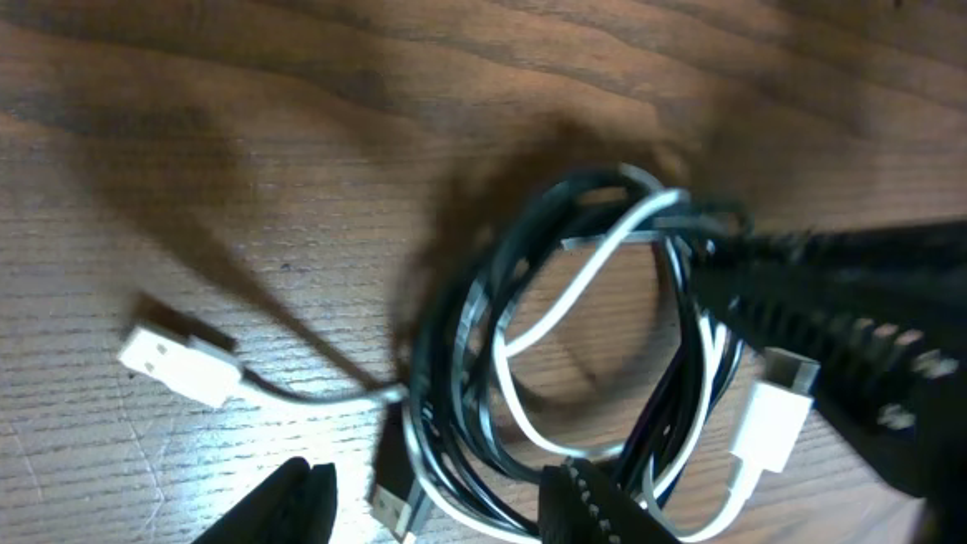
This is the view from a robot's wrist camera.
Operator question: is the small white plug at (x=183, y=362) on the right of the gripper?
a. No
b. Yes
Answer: a
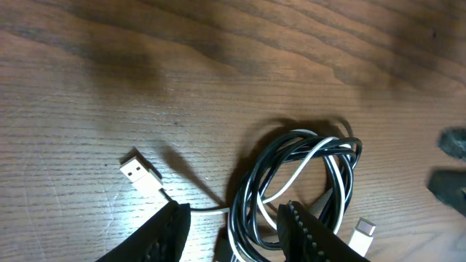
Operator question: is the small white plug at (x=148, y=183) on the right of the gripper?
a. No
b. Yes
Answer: a
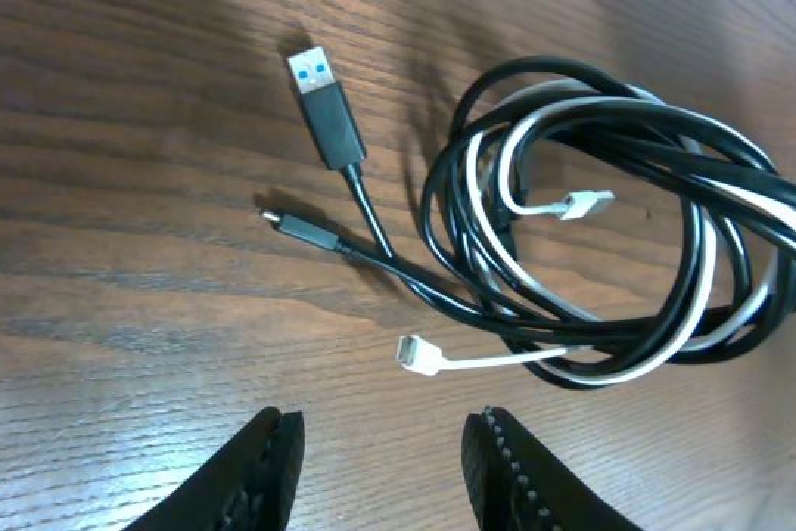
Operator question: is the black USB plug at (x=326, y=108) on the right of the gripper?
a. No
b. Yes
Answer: a
